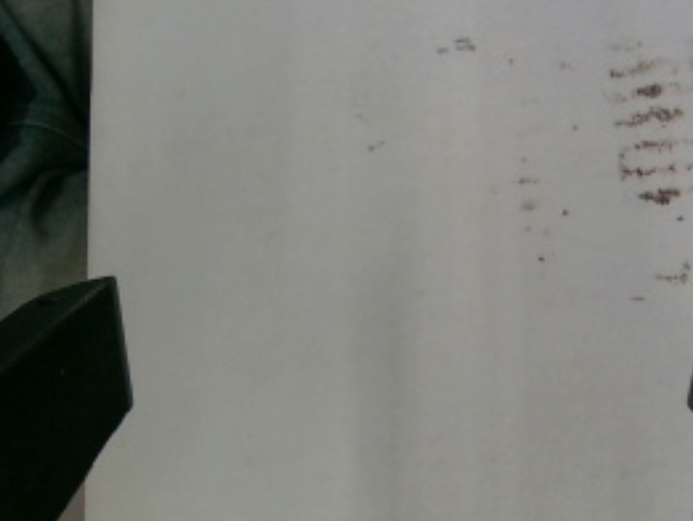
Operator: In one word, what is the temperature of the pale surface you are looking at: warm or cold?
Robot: Unknown.
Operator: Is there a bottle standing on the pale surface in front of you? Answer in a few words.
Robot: No, there isn't.
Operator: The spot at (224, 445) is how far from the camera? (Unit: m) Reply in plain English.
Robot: The spot at (224, 445) appears at a camera distance of 0.228 m.
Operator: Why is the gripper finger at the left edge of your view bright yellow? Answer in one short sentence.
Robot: The gripper finger at the left edge is black, not bright yellow.
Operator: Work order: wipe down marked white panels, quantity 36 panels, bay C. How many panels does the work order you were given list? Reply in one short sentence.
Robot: The work order lists 36 panels.
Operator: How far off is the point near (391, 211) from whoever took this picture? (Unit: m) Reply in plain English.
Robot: Seen from the camera, the point near (391, 211) lies at a depth of 0.238 m.
